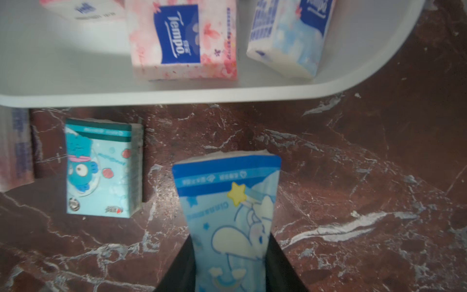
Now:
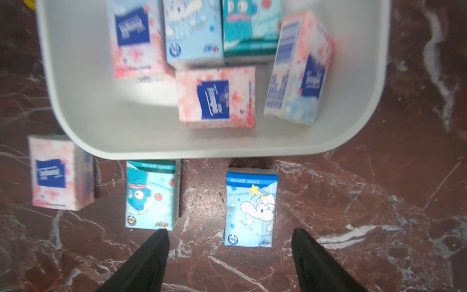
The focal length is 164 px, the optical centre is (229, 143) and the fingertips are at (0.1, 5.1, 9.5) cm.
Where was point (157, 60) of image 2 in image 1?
out of view
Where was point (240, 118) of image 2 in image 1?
[215, 62]
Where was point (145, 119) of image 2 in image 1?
[94, 73]
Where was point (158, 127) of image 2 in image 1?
[111, 82]
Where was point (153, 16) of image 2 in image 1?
out of view
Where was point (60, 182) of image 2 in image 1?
out of view
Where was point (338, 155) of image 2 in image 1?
[344, 123]
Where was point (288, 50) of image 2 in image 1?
out of view
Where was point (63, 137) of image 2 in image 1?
out of view
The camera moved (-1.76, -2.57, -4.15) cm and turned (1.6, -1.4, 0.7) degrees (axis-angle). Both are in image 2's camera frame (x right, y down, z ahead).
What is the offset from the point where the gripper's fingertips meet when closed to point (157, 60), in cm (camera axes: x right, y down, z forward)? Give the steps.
Match in image 1: out of view, so can't triangulate
Depth by eye ≈ 15.1 cm
Right of the camera ≈ -6.7 cm
Down from the camera ≈ -7.1 cm
Offset = (right, down, depth) - fingertips = (-6.7, -7.1, 15.1) - (0.1, 5.1, 9.5) = (-6.8, -12.2, 5.6) cm
Between the fingers? no
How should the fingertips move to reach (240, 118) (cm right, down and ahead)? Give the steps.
Match in image 1: (215, 62)
Lens distortion: small
With the camera's turn undone = (215, 62) rotated by (-1.6, 1.4, -0.7) degrees = (218, 68)
Disparity in y = 68 - 118 = -50 px
Pixels from centre = 68 - 143 = -75 px
Depth = (focal length * move down - pixels from centre * move ahead) / disparity = (164 * (-2.57) - (-75) * (-4.15)) / (-50) = (-421.48 - 311.25) / (-50) = -732.73 / (-50) = 14.7 cm
Right of the camera = (x - centre x) * depth / focal length = (240 - 229) * 14.7 / 164 = 1.0 cm
Down from the camera = (y - centre y) * depth / focal length = (118 - 143) * 14.7 / 164 = -2.2 cm
Offset = (right, down, depth) - fingertips = (1.0, -2.2, 14.7) - (0.1, 5.1, 9.5) = (0.9, -7.3, 5.2) cm
Between the fingers? no
